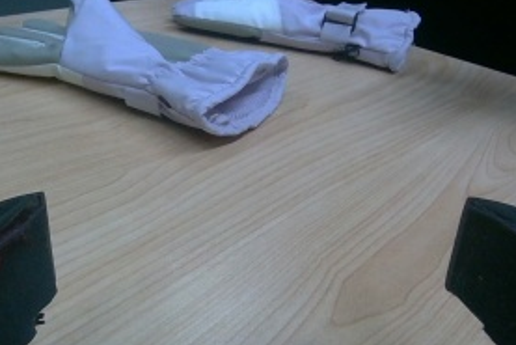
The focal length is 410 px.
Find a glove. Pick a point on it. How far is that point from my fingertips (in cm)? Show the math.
Where the fingertips would meet: pixel (246, 222), depth ≈ 11.4 cm
Glove: pixel (358, 32), depth ≈ 37.0 cm
Forward = object depth - fingertip depth = 37.0 - 11.4 = 25.6 cm
Right of the fingertips ≈ 12.4 cm
Down from the fingertips ≈ -15.8 cm
Straight-line distance = √(forward² + right² + down²) = √(25.6² + 12.4² + (-15.8)²) = 32.5 cm
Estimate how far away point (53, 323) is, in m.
0.145
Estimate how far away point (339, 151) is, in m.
0.255
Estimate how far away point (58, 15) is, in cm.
45.7
